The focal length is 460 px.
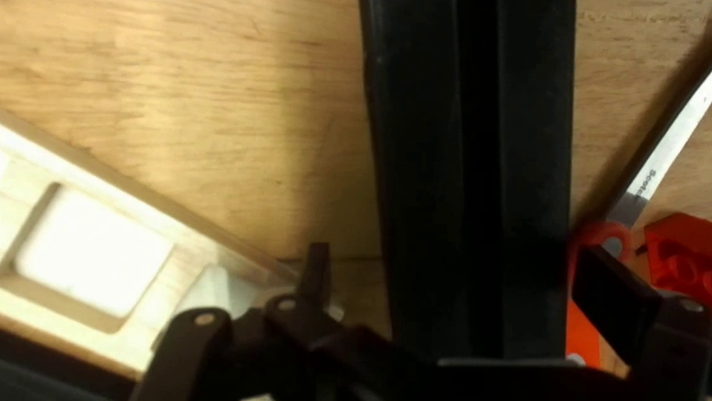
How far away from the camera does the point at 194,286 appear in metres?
0.16

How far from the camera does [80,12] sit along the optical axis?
13.6cm

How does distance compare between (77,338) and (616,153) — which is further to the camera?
(616,153)

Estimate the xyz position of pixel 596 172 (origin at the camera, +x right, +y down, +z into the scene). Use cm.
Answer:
(9.7, -1.1, 18.2)

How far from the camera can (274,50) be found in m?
0.15

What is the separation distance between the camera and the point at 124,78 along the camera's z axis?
0.471 ft

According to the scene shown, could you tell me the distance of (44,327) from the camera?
0.15m

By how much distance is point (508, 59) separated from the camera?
0.13 meters

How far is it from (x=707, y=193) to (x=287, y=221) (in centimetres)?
17.9

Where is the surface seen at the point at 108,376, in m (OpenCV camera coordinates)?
(-0.088, 0.063, 0.166)

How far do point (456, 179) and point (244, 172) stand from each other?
0.07 m

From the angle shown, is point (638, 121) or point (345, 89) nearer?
point (345, 89)

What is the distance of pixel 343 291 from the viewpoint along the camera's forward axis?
0.18 metres

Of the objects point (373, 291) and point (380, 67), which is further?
point (373, 291)

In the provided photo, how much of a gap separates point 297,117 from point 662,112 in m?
0.14

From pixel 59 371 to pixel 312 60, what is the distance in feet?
0.44

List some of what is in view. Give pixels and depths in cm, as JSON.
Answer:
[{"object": "red brick", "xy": [710, 272], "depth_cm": 16.7}]

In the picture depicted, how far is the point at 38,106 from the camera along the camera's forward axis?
0.14m
